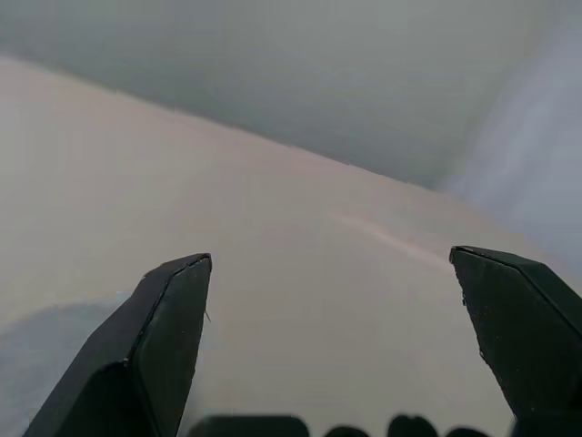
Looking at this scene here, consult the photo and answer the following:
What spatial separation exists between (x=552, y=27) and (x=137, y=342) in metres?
1.172

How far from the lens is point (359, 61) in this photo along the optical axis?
0.873 metres

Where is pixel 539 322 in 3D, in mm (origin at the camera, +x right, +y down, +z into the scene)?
(49, 20, 70)

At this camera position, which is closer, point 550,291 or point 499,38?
point 550,291

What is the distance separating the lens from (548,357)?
68 mm

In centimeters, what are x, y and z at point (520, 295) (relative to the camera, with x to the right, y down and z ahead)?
(4.9, 1.6, 7.6)

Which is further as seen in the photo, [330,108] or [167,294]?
[330,108]

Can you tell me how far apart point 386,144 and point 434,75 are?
0.205 m

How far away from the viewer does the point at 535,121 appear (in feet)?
2.940

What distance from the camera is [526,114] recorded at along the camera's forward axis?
0.909m

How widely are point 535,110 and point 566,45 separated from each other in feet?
0.522

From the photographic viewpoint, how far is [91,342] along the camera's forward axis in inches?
2.49

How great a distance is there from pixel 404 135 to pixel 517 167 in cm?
30.3

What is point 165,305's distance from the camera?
0.072 m

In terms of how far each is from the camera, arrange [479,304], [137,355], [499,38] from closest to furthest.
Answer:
[137,355] → [479,304] → [499,38]

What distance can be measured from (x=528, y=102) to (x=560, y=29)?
0.180 m

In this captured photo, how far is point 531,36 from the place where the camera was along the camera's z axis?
0.877 metres

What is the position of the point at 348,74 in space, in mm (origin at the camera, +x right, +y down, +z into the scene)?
(143, -367, 884)

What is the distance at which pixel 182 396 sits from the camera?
7.8 centimetres

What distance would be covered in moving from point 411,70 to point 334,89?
19.6cm

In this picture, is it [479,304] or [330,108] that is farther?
[330,108]

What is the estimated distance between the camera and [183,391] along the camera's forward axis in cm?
7.8

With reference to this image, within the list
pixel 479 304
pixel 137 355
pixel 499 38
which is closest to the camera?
pixel 137 355
